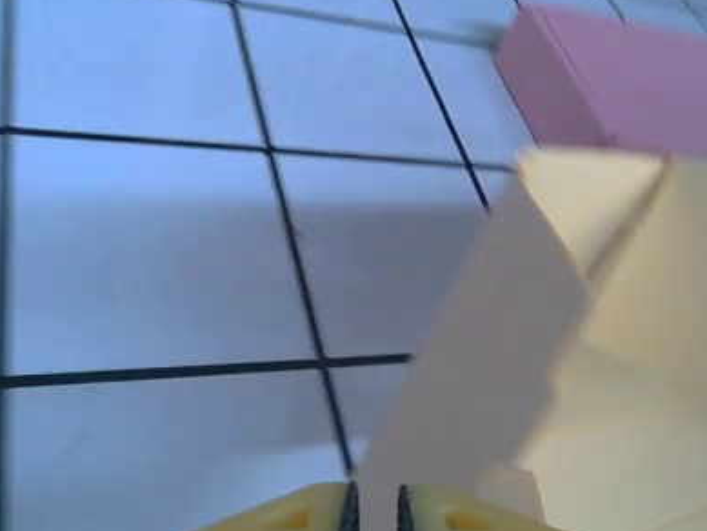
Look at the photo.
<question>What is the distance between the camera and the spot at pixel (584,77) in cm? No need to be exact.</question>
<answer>35 cm.</answer>
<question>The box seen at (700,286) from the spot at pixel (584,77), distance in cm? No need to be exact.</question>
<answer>23 cm.</answer>
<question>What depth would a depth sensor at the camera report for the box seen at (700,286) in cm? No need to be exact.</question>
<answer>14 cm.</answer>
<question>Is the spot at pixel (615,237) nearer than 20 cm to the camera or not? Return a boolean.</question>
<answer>True</answer>
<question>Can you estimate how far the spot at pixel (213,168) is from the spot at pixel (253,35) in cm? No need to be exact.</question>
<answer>9 cm.</answer>
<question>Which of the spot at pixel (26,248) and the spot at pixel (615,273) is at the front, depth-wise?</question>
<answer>The spot at pixel (615,273).</answer>
